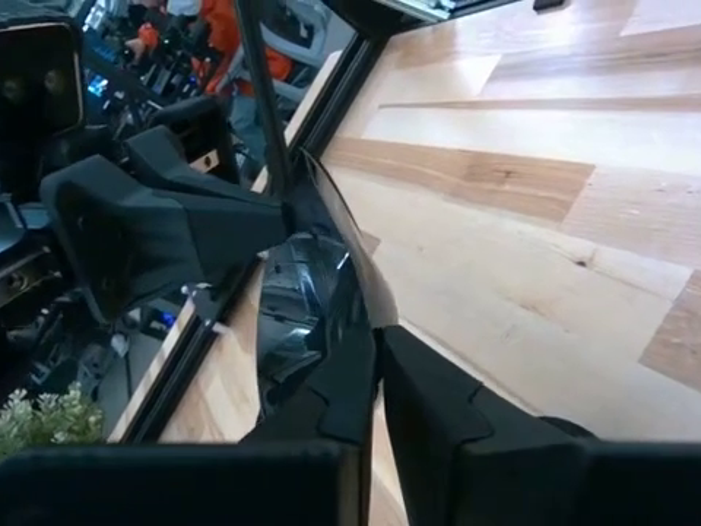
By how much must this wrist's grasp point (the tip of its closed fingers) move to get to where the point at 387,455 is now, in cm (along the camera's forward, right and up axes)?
(18.0, 1.6, -9.8)

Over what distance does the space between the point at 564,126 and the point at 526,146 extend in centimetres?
2.6

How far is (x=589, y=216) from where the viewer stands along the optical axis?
0.840 ft

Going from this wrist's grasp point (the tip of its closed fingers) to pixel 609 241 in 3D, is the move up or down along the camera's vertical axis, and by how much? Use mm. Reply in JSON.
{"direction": "up", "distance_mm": 31}

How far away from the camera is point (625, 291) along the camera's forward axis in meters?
0.223

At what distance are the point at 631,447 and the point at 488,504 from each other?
2.0cm

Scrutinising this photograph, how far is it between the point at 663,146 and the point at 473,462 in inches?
9.78

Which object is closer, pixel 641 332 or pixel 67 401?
pixel 641 332

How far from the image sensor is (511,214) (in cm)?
29.9

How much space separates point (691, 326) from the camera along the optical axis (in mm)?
196

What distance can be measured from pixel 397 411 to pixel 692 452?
5.6cm

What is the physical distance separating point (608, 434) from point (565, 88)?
217 millimetres

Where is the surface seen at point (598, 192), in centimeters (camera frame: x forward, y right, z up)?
(25.8, 13.3, 3.8)

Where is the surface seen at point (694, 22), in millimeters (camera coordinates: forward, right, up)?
(258, 184, 129)

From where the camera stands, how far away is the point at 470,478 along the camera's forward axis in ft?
0.182

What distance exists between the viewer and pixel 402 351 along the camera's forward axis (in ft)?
0.298

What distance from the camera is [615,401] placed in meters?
0.206

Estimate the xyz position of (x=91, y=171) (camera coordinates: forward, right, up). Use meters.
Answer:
(0.186, -0.104, 0.037)

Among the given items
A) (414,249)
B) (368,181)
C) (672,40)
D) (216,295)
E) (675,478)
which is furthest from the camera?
(216,295)

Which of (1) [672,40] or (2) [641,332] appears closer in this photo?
(2) [641,332]

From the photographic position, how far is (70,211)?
0.591 feet

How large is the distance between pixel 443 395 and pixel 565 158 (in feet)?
0.839

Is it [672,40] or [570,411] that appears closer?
[570,411]

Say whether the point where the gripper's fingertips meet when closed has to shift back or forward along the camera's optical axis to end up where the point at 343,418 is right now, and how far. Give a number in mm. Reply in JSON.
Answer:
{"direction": "back", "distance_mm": 46}

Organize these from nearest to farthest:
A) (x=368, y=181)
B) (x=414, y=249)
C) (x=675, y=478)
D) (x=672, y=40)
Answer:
1. (x=675, y=478)
2. (x=672, y=40)
3. (x=414, y=249)
4. (x=368, y=181)

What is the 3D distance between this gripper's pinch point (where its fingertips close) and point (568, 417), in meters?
0.151

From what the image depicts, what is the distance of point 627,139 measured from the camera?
259 millimetres
